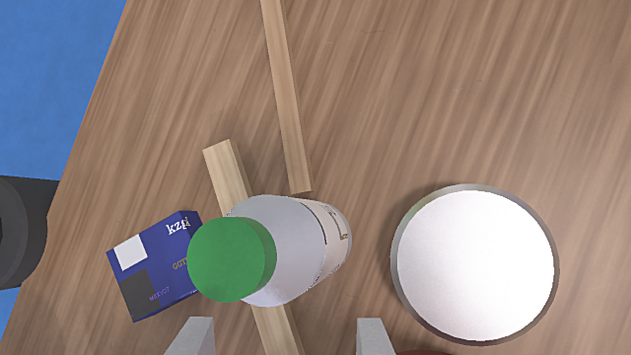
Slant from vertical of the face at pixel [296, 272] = 24 deg
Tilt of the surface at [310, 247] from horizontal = 66 deg
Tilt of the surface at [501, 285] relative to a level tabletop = 0 deg
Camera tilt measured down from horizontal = 76 deg
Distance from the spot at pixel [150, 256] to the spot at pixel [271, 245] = 155 mm
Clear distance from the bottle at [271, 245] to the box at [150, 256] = 42 mm
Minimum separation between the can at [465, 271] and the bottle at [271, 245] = 26 mm
